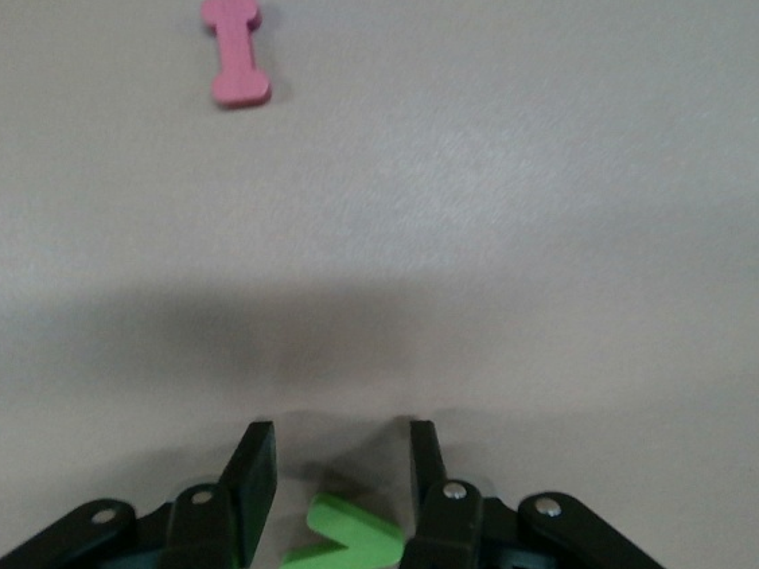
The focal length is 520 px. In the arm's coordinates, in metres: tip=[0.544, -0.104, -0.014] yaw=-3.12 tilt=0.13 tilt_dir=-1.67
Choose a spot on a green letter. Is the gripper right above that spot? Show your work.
Green letter: at (345, 541)
Spot straight below the gripper: (341, 447)
Error right in the picture ~ 0.000 m
Error up in the picture ~ -0.024 m
Picture right, in the arm's axes = (cos(yaw), sin(yaw)) = (cos(-3.12), sin(-3.12)) = (-1.000, -0.022)
Picture up, in the arm's axes = (-sin(yaw), cos(yaw)) = (0.022, -1.000)
Move = error right * picture right + error up * picture up = 0.000 * (-1.000, -0.022) + (-0.024) * (0.022, -1.000) = (-0.001, 0.024) m
New position = tip + move = (0.544, -0.104) + (-0.001, 0.024) = (0.543, -0.080) m
Distance to move = sqrt((-0.001)**2 + 0.024**2) = 0.024 m
Lined up (within 0.02 m)? 0.024 >= 0.02, so no
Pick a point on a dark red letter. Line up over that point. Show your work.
Dark red letter: at (237, 50)
Spot straight below the gripper: (341, 447)
Error right in the picture ~ -0.028 m
Error up in the picture ~ 0.121 m
Picture right, in the arm's axes = (cos(yaw), sin(yaw)) = (cos(-3.12), sin(-3.12)) = (-1.000, -0.022)
Picture up, in the arm's axes = (-sin(yaw), cos(yaw)) = (0.022, -1.000)
Move = error right * picture right + error up * picture up = -0.028 * (-1.000, -0.022) + 0.121 * (0.022, -1.000) = (0.031, -0.120) m
New position = tip + move = (0.544, -0.104) + (0.031, -0.120) = (0.575, -0.224) m
Distance to move = sqrt(0.031**2 + (-0.120)**2) = 0.124 m
Already lined up (within 0.02 m)? 0.124 >= 0.02, so no
